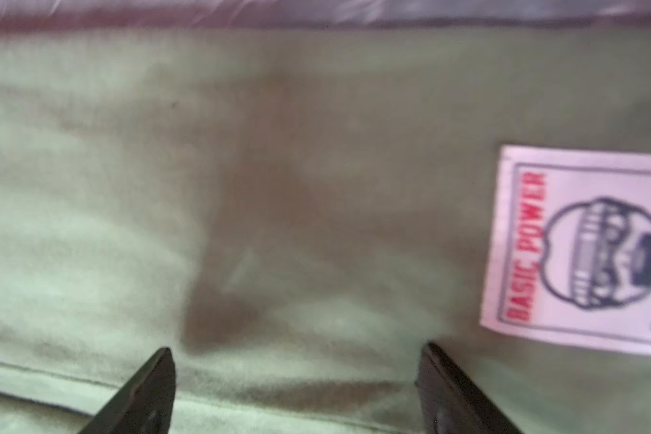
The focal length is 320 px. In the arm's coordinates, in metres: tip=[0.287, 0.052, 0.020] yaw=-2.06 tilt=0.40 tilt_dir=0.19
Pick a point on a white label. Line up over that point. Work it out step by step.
White label: at (606, 252)
Spot straight below the gripper: (296, 348)
Error right in the picture ≈ 0.080 m
Error up in the picture ≈ 0.036 m
Picture right, in the arm's axes = (cos(yaw), sin(yaw)) = (cos(-2.06), sin(-2.06)) = (-0.470, -0.883)
Picture up, in the arm's axes = (-sin(yaw), cos(yaw)) = (0.883, -0.470)
Move = error right × picture right + error up × picture up = 0.080 × (-0.470, -0.883) + 0.036 × (0.883, -0.470) = (-0.006, -0.088) m
Goal = tip + move = (0.287, 0.052) + (-0.006, -0.088) = (0.281, -0.036) m
Distance to move = √((-0.006)² + (-0.088)²) = 0.088 m
Lined up before moving (within 0.02 m)? 0.088 ≥ 0.02, so no
